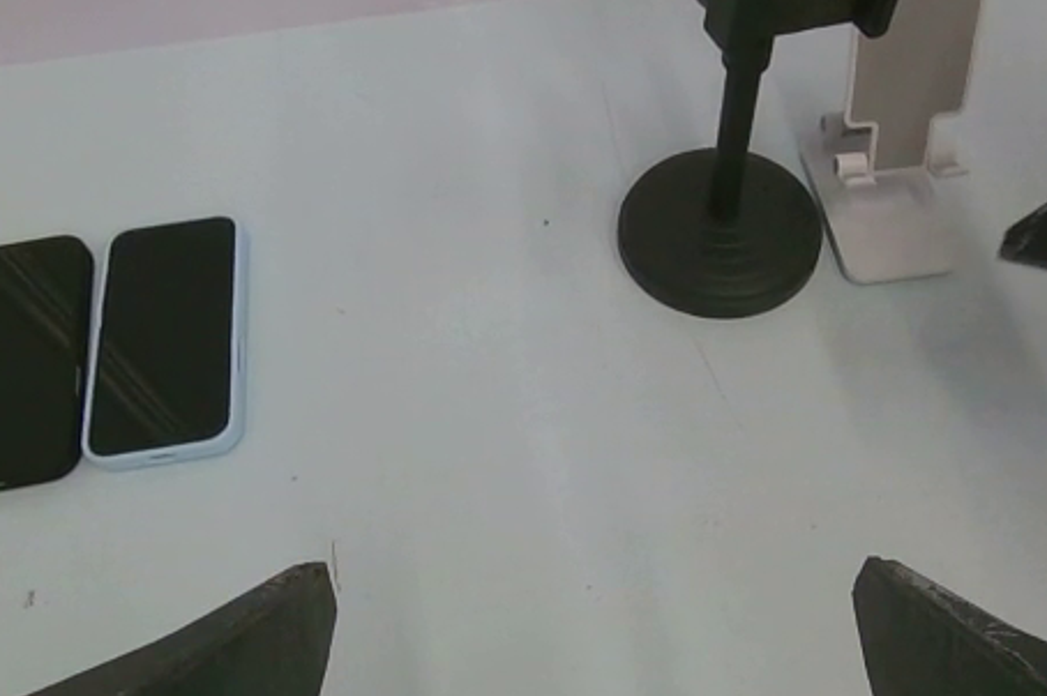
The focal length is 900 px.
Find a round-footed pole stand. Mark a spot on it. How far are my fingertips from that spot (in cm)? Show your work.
Where the fingertips would meet: at (594, 573), depth ~ 14.9 cm
Round-footed pole stand: at (732, 268), depth ~ 47.3 cm
Forward = object depth - fingertip depth = 47.3 - 14.9 = 32.4 cm
Right of the fingertips ~ 6.8 cm
Down from the fingertips ~ -12.2 cm
Total distance = sqrt(forward**2 + right**2 + down**2) = sqrt(32.4**2 + 6.8**2 + (-12.2)**2) = 35.3 cm
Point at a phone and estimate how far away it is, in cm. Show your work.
Location: (164, 395)
Edge pixels: (91, 343), (243, 343)
Size in pixels = 243 - 91 = 152 px
True size ~ 7.9 cm
Depth = focal length * true size / size in pixels = 900 * 7.9 / 152 = 46.8 cm
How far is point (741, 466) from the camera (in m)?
0.436
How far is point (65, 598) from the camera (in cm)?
40.6
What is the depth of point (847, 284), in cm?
48.7
